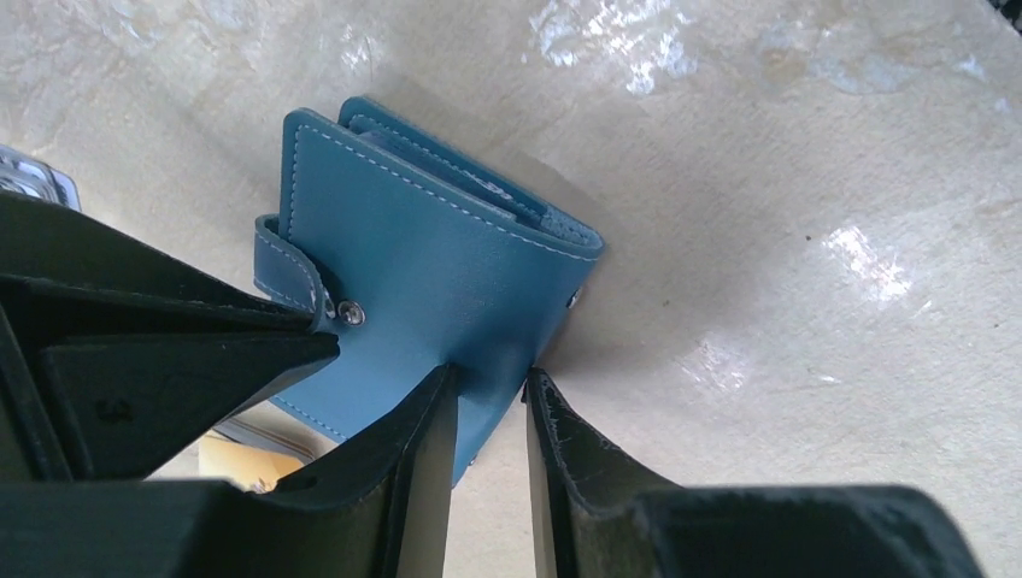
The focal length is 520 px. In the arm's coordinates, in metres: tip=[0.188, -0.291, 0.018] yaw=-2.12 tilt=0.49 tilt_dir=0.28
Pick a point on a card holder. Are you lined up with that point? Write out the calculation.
Card holder: at (434, 264)
Spot straight below the gripper: (491, 378)
Offset right in the picture ≈ -0.012 m
Offset up in the picture ≈ 0.036 m
Picture right, in the arm's axes = (cos(yaw), sin(yaw)) = (cos(-2.12), sin(-2.12)) = (-0.522, -0.853)
Picture up, in the arm's axes = (-sin(yaw), cos(yaw)) = (0.853, -0.522)
Move = offset right * picture right + offset up * picture up = -0.012 * (-0.522, -0.853) + 0.036 * (0.853, -0.522) = (0.037, -0.009) m
Goal = tip + move = (0.188, -0.291) + (0.037, -0.009) = (0.225, -0.300) m
Distance to move = sqrt(0.037^2 + (-0.009)^2) = 0.038 m
Lined up (within 0.02 m)? 0.038 >= 0.02, so no
